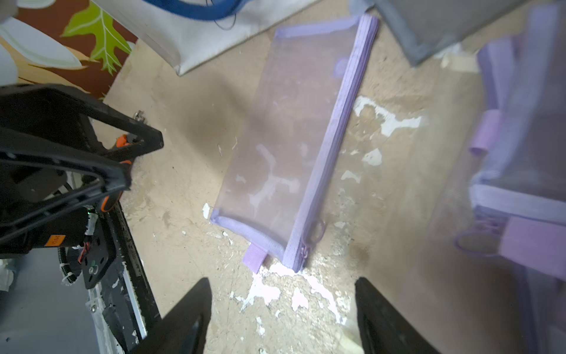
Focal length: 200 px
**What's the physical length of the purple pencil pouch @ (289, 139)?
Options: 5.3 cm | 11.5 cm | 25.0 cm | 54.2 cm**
25.0 cm

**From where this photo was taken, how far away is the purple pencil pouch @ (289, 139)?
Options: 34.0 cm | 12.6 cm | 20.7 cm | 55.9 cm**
20.7 cm

